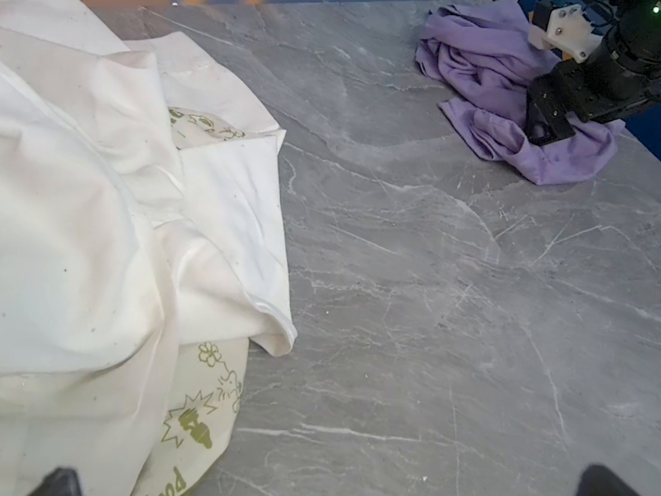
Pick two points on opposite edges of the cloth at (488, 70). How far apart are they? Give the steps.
Physical span ≈ 26.4 cm
Edge pixels: (435, 10), (585, 179)
Apparent span = √((585 − 435)² + (179 − 10)²) = 226 px
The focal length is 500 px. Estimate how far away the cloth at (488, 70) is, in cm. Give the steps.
Distance from the camera = focal length × physical span / apparent span = 500 × 26.4 / 226 = 58.4 cm
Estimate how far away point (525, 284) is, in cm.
46.4
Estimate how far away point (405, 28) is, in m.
0.694
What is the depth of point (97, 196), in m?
0.276
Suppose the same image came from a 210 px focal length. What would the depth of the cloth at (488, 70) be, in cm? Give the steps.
Distance from the camera = focal length × physical span / apparent span = 210 × 26.4 / 226 = 24.5 cm
